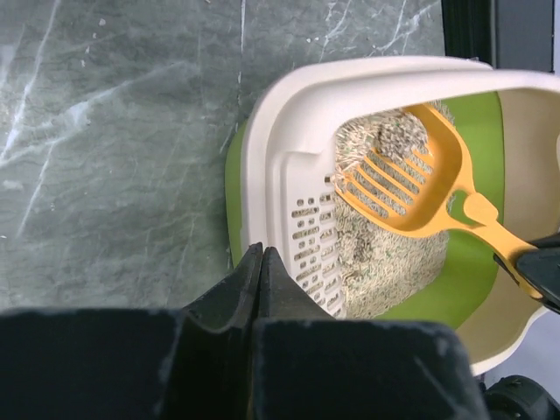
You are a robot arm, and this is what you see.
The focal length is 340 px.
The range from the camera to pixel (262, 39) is 11.1 inches.
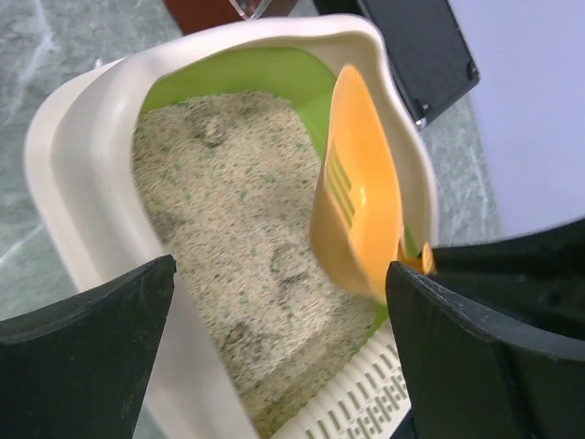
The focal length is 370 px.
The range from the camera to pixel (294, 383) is 14.0 inches.
